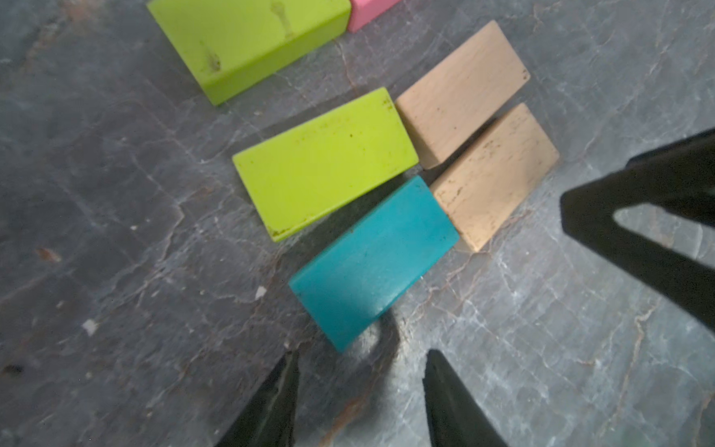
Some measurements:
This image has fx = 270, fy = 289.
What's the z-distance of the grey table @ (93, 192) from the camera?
~3.6 inches
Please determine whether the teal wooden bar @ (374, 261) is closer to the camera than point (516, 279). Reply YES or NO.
YES
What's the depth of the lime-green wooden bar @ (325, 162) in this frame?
~3.7 inches
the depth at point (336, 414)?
~4.2 inches
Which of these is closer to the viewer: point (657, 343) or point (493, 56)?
point (493, 56)
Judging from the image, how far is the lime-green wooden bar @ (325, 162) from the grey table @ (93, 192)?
~3.0 inches
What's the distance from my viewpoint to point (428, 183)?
~4.7 inches
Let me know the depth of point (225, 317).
~3.9 inches
